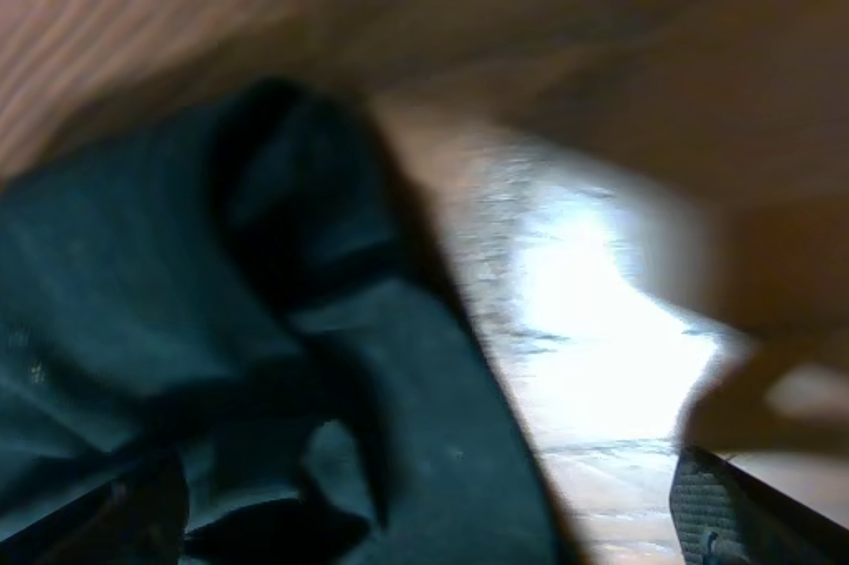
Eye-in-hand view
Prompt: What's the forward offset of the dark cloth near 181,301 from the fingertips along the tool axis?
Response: About 0.8 inches, forward only.

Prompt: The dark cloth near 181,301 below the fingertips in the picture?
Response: No.

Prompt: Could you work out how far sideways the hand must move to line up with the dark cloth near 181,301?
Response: I'd say 1.8 inches to the left.

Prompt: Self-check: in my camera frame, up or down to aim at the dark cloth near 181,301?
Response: Go up.

